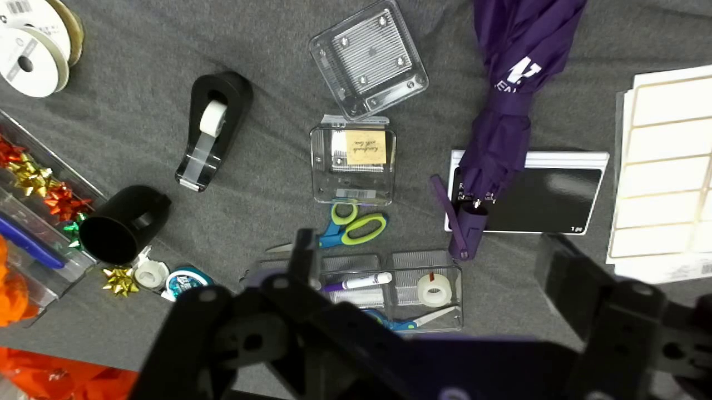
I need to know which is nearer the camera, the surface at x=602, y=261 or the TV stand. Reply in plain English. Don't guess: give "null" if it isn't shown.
null
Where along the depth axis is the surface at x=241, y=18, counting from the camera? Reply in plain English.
Roughly 48.0 centimetres.
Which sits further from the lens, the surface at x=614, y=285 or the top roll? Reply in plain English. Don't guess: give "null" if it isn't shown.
The top roll is the more distant one.
